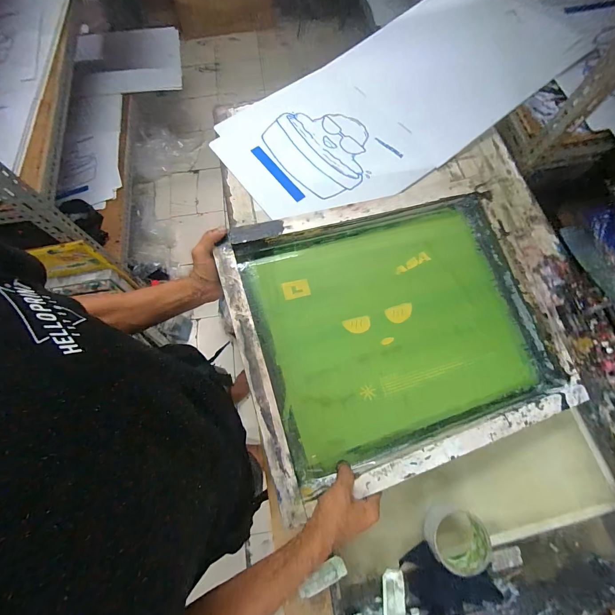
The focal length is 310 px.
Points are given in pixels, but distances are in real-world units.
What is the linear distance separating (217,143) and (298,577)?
0.89 metres

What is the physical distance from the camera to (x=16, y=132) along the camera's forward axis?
0.91 m

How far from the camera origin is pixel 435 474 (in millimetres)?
572

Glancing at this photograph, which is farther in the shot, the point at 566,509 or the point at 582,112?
the point at 582,112

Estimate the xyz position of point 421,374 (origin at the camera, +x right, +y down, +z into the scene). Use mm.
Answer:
(197, 115, 542)

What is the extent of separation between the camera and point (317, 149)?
78.5 cm

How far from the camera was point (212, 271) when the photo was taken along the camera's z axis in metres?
0.50

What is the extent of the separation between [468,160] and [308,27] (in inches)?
75.77

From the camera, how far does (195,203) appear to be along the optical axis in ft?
5.47

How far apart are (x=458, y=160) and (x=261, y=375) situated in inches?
27.60

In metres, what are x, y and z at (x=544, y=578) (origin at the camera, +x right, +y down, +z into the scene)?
(0.372, 0.426, 0.495)

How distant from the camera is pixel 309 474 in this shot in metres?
0.48

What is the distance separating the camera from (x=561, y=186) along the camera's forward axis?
83.6 centimetres

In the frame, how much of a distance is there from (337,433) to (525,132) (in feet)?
2.70

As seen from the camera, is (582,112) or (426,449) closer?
(426,449)

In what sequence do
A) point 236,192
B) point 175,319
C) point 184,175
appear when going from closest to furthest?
1. point 236,192
2. point 175,319
3. point 184,175

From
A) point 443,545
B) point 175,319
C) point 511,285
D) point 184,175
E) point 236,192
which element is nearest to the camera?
point 443,545

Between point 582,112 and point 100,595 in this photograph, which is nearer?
point 100,595

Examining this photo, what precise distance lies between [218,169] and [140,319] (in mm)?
1500

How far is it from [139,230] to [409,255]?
139.0 cm

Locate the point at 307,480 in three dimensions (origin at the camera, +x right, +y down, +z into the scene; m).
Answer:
(0.000, 0.262, 0.474)

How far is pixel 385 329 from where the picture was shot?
21.99 inches

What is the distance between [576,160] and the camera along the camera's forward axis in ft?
2.51
